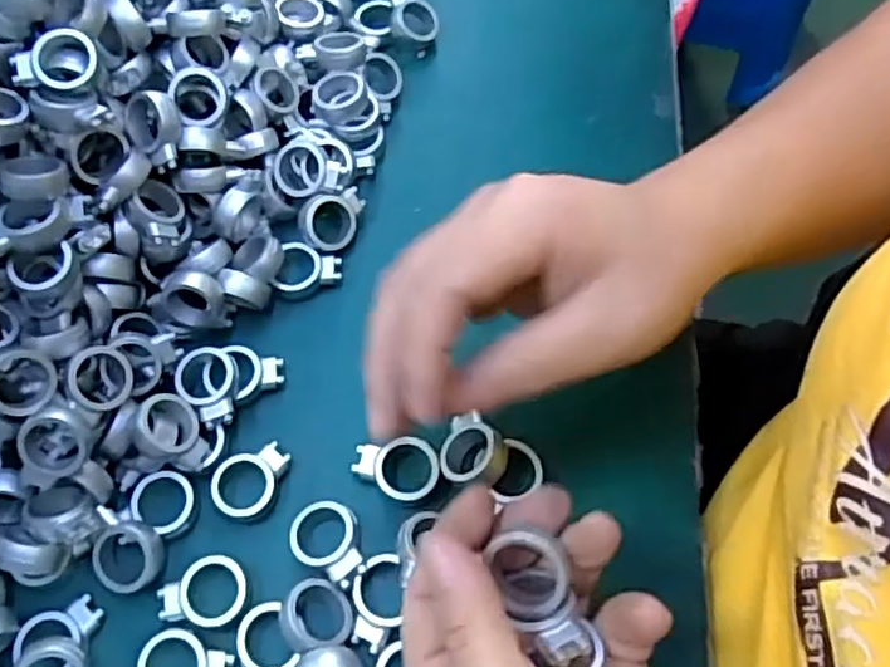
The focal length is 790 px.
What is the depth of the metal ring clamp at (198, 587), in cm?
29.8
